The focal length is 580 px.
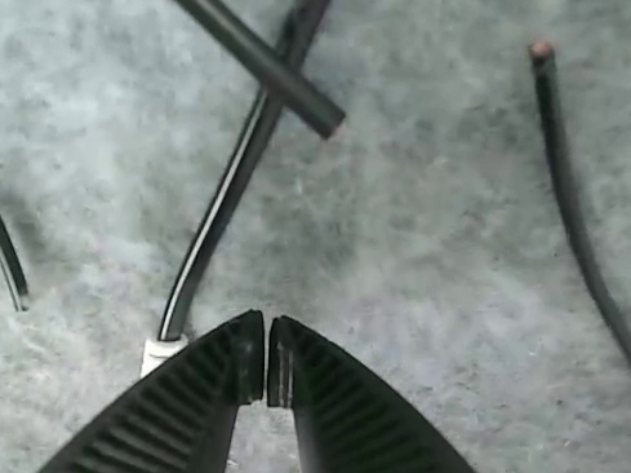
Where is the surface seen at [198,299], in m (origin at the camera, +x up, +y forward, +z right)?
(-0.014, 0.131, -0.026)

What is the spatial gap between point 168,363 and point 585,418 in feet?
0.337

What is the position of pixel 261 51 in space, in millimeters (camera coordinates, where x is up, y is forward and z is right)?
(33, 105, -10)

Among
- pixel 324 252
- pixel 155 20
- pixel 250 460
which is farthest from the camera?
pixel 250 460

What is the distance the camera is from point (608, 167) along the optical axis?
0.379ft

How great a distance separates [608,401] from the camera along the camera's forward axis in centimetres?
14.4

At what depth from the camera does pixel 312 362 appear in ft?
0.367

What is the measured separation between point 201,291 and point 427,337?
0.052 meters

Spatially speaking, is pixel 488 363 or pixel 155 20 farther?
pixel 488 363

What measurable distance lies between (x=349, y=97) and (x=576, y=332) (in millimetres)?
74

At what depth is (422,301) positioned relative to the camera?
0.131 metres

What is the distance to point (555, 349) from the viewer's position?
0.448 ft

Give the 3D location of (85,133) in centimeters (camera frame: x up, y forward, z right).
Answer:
(2.0, 11.4, -4.5)

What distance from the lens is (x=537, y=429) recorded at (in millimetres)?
148

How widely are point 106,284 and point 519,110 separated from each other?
93mm

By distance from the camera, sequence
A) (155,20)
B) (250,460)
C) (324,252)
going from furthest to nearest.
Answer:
(250,460), (324,252), (155,20)

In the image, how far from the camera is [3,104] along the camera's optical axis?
112 mm

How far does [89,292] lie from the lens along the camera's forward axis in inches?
5.15

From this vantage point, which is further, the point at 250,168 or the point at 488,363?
the point at 488,363

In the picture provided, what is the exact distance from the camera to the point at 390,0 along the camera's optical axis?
10.2 cm

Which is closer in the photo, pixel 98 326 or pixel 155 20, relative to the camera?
pixel 155 20

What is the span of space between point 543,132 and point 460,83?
0.019 meters

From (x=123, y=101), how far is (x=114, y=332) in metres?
0.055
